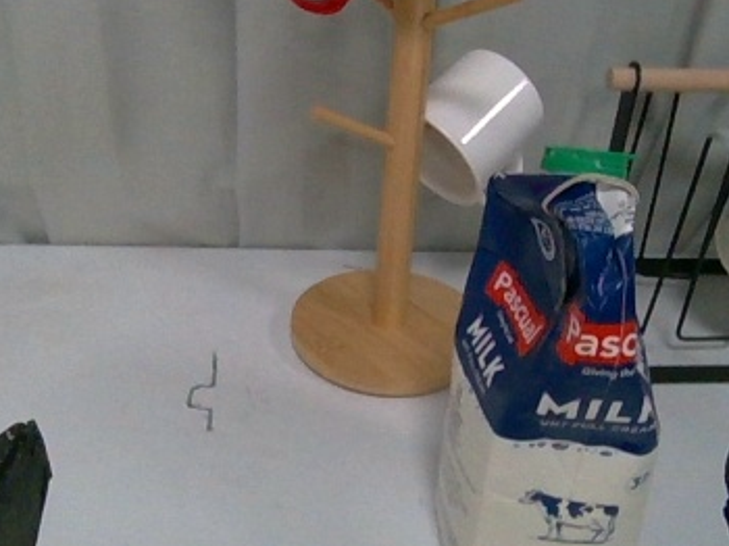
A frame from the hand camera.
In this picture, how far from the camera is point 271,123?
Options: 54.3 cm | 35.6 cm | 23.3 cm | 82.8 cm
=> 54.3 cm
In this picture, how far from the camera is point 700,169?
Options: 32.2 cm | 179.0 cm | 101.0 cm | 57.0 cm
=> 57.0 cm
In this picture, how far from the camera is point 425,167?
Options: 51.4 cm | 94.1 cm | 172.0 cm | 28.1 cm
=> 51.4 cm
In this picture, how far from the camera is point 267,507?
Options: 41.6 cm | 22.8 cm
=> 41.6 cm
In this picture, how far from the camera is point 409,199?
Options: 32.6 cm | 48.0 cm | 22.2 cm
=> 48.0 cm
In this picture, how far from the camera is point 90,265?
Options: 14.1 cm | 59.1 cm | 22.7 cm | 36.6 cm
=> 59.1 cm
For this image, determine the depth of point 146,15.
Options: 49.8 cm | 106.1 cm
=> 49.8 cm
